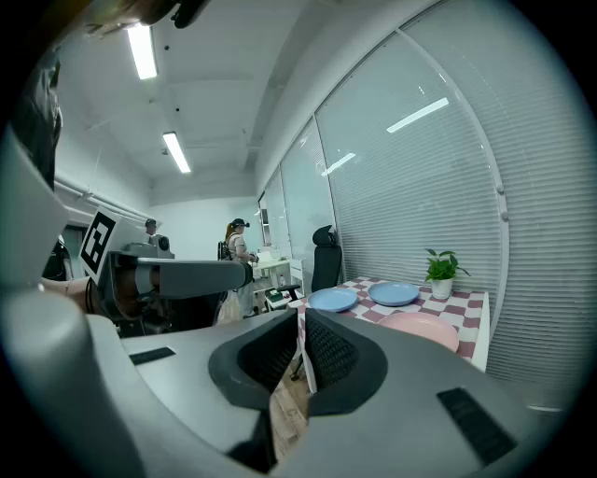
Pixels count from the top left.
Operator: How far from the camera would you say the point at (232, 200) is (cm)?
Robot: It's 372.7 cm away.
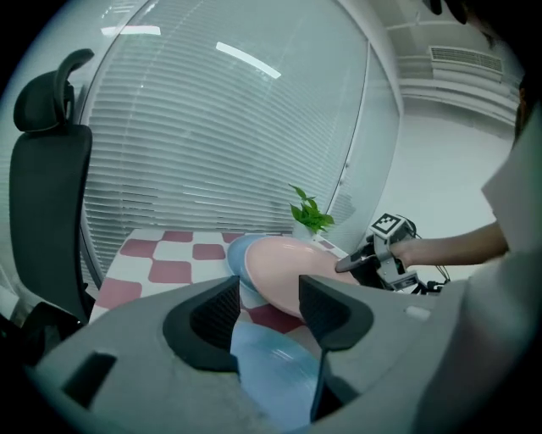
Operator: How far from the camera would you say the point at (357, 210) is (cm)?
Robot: It's 101.3 cm away.
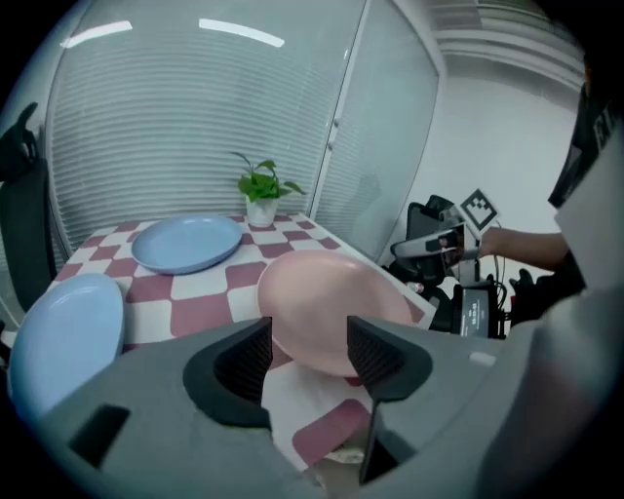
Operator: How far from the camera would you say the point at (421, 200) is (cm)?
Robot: It's 118.9 cm away.
